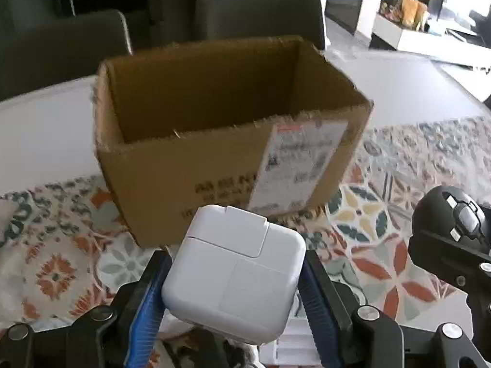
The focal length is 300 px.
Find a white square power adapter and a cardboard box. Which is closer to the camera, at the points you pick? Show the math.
White square power adapter: at (233, 276), depth ≈ 9.5 cm
Cardboard box: at (257, 125), depth ≈ 21.7 cm
Depths: 9.5 < 21.7
Answer: white square power adapter
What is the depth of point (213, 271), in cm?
9.5
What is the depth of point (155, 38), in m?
1.521
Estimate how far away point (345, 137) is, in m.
0.261
